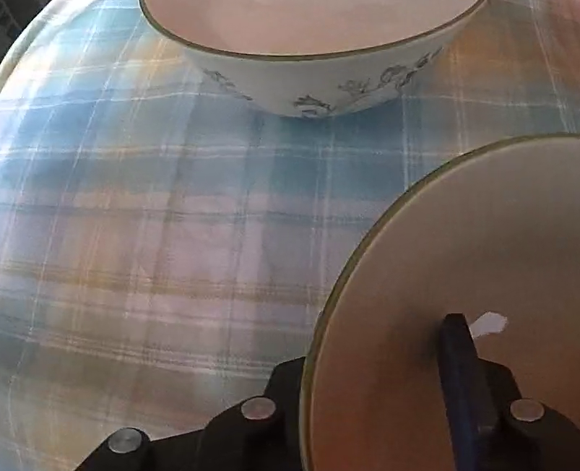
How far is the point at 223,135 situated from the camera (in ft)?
0.596

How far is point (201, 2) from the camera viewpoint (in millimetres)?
152

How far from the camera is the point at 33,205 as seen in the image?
18.3 centimetres

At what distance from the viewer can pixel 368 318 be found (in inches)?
3.34

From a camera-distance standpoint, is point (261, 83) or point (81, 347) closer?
point (261, 83)

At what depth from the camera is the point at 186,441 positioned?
8.1cm

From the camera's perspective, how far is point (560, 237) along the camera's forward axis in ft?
0.317

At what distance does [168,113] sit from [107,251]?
0.218ft

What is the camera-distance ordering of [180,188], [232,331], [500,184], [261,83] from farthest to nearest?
1. [180,188]
2. [232,331]
3. [261,83]
4. [500,184]

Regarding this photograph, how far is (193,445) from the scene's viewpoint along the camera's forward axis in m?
0.080

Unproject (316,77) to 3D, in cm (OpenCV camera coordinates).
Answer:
(0.6, -4.2, 11.4)

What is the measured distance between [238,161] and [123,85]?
0.082 m

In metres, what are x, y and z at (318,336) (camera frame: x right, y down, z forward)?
(0.005, 0.017, 0.076)

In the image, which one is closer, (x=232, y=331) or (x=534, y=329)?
(x=534, y=329)

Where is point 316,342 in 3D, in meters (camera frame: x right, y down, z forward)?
(0.004, 0.019, 0.076)

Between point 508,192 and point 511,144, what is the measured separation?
0.47 inches

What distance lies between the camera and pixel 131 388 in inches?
5.70

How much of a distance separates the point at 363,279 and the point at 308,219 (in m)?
0.082

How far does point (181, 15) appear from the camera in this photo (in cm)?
14.1

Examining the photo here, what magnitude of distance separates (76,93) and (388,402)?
0.679 ft

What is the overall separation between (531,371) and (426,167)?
0.088 meters

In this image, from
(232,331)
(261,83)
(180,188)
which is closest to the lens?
(261,83)

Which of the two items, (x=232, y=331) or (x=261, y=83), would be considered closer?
(x=261, y=83)
